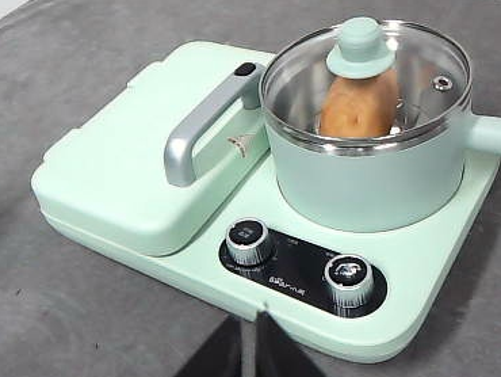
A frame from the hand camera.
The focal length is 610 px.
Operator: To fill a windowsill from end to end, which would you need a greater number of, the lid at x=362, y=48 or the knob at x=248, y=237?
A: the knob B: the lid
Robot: A: the knob
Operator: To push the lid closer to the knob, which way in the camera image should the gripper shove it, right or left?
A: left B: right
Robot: A: left
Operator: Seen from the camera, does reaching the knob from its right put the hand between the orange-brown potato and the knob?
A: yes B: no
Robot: A: yes
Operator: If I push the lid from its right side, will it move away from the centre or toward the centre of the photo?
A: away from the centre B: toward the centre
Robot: B: toward the centre
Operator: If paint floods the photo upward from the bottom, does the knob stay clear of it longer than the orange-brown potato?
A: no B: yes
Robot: A: no
